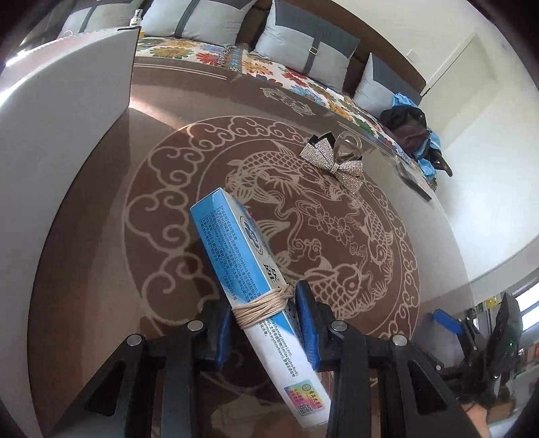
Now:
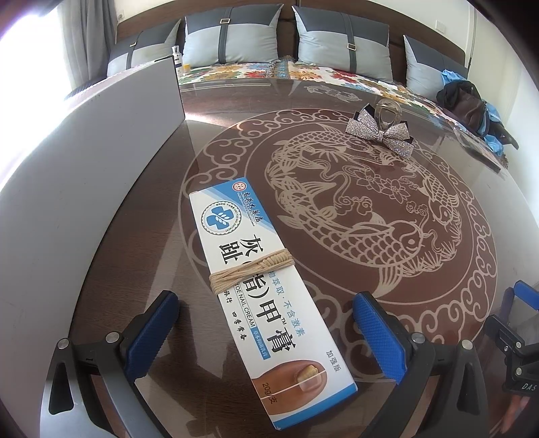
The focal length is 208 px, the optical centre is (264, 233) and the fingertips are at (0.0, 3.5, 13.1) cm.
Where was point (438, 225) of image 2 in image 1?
[374, 265]
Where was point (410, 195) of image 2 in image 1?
[353, 235]
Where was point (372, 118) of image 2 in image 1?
[330, 148]
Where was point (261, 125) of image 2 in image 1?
[214, 134]
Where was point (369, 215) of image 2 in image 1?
[318, 260]
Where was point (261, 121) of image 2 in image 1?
[214, 127]
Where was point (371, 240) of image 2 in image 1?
[319, 286]
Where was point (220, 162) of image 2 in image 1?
[168, 181]
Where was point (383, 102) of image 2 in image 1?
[345, 135]
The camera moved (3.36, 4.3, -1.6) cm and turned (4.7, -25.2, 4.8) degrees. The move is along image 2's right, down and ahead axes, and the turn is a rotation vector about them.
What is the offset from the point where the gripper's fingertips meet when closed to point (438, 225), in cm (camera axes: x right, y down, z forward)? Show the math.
Same point in image 1: (374, 265)
Lens distortion: too large to triangulate
Depth ≈ 14.4 cm
Right of the camera ≈ 16.4 cm
Down from the camera ≈ -0.8 cm
Offset = (right, down, depth) − fingertips = (16.4, -0.8, 14.4) − (0.0, 3.5, 13.1) = (16.4, -4.3, 1.3) cm
Between the fingers? no
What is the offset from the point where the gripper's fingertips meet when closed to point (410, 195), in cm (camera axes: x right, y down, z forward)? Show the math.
Same point in image 1: (353, 235)
Lens distortion: too large to triangulate
Depth ≈ 16.4 cm
Right of the camera ≈ 14.4 cm
Down from the camera ≈ -3.8 cm
Offset = (right, down, depth) − fingertips = (14.4, -3.8, 16.4) − (0.0, 3.5, 13.1) = (14.4, -7.3, 3.3) cm
Between the fingers? no
